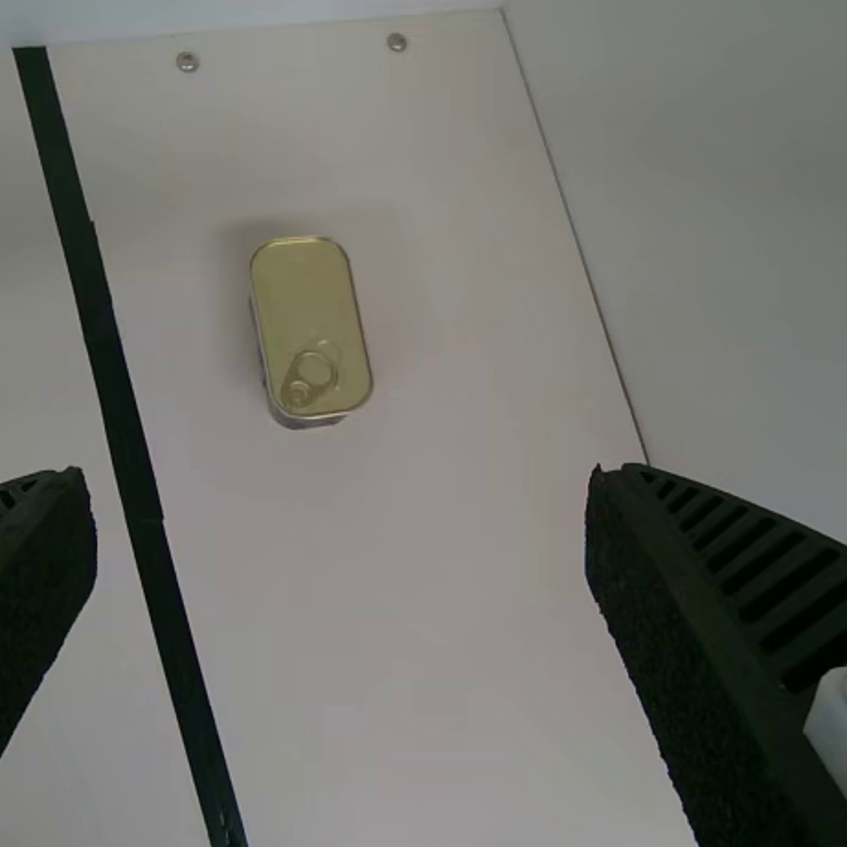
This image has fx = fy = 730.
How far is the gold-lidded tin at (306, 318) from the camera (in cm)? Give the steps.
Real size ≈ 10.3 cm
Endpoints: (290, 238), (327, 424)
Size in pixels = √((327 − 290)² + (424 − 238)²) = 190 px
Depth = focal length × real size / size in pixels = 730 × 10.3 / 190 = 39.6 cm
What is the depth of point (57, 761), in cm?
36.2
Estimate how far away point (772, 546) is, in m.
0.086
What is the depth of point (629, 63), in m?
0.408
